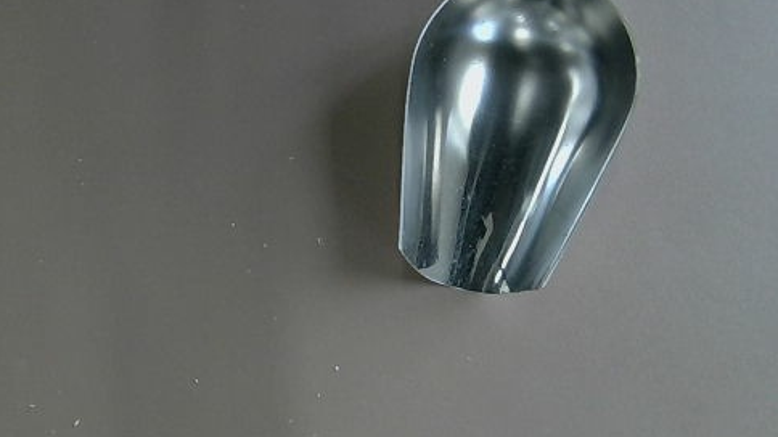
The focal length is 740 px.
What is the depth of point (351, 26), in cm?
36.3
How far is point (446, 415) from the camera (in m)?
0.365
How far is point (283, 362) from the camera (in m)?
0.368
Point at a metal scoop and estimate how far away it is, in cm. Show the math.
Position in the image: (523, 68)
Edge pixels: (414, 53), (634, 84)
Size in pixels = sqrt((634 - 414)**2 + (84 - 53)**2) = 222 px
True size ~ 9.6 cm
Distance = focal length * true size / size in pixels = 740 * 9.6 / 222 = 32.0 cm
